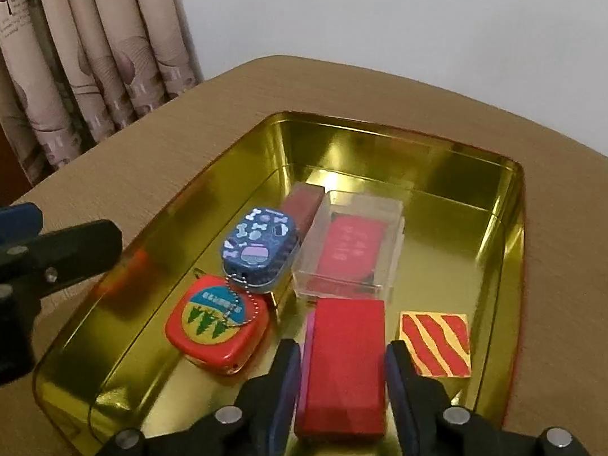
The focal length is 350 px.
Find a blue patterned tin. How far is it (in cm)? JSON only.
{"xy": [260, 248], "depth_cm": 15.8}
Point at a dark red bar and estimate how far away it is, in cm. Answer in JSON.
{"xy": [301, 203], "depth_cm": 21.0}
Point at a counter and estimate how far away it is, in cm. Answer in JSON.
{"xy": [601, 183], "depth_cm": 24.2}
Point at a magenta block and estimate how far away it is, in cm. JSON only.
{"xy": [314, 338], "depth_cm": 14.1}
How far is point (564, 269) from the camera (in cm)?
19.0
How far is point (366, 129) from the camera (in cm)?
22.0
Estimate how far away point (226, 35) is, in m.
0.552
